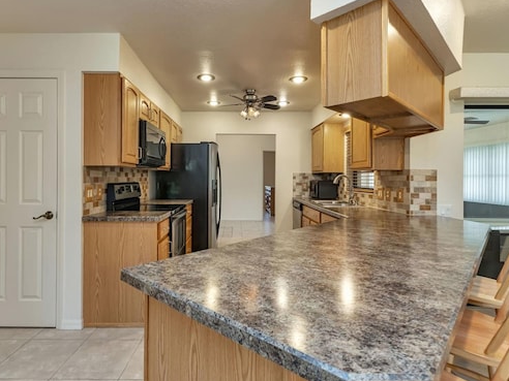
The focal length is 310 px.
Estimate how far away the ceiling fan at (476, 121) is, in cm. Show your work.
Endpoints: (463, 120), (489, 121)
True size ~ 24.6 cm
Size in pixels = sqrt((489 - 463)**2 + (121 - 120)**2) = 26 px
Depth = focal length * true size / size in pixels = 310 * 24.6 / 26 = 293.3 cm
